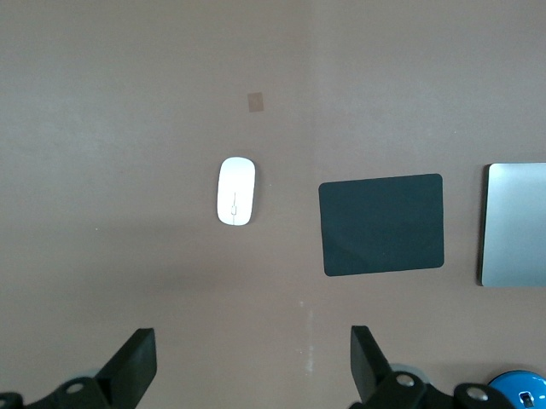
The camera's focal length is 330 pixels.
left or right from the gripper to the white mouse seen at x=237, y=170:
Left.
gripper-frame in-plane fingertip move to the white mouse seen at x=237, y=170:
5.2 cm left, then 9.0 cm up.
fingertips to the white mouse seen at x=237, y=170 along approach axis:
38.3 cm.
